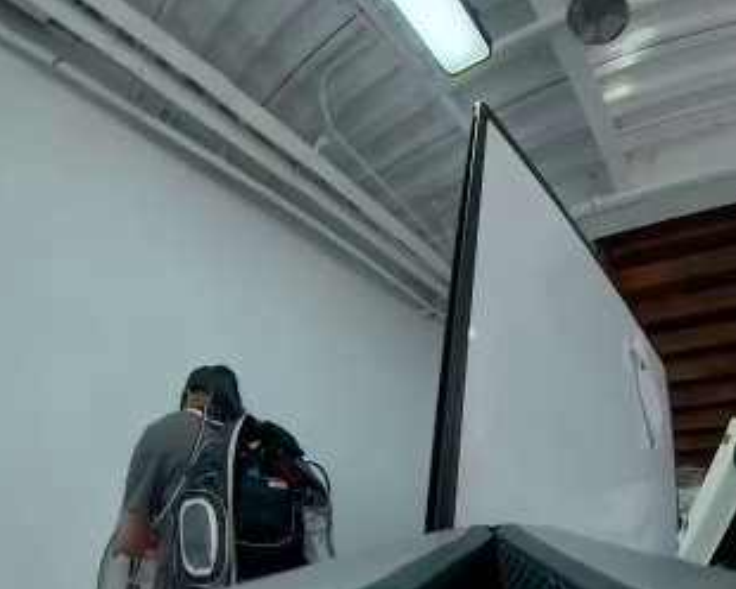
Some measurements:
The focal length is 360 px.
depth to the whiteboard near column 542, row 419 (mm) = 345
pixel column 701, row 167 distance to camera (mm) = 1211
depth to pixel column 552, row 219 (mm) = 515
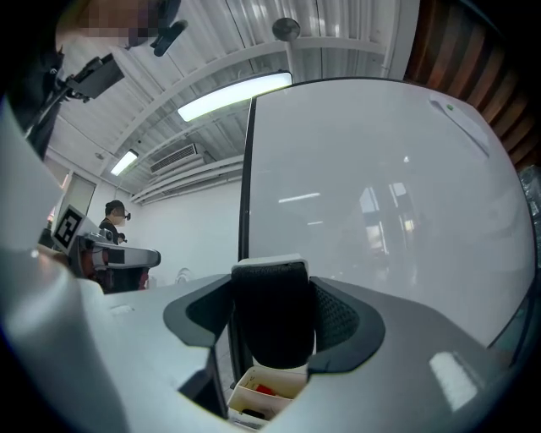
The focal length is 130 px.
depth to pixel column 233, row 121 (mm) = 1464
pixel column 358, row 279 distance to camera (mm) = 146
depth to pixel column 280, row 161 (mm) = 241
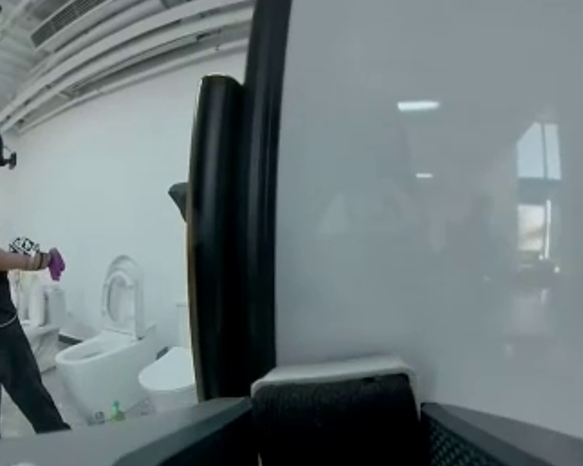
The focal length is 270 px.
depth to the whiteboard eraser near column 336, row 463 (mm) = 64
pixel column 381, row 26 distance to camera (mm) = 107
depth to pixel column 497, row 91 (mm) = 89
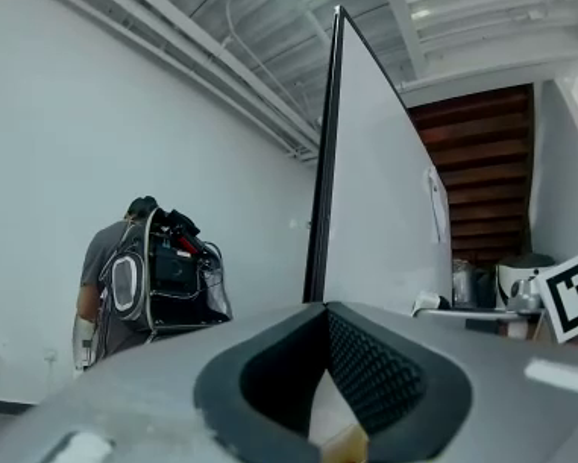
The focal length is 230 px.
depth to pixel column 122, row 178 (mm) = 1275
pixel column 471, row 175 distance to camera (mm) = 1826
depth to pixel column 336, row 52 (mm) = 293
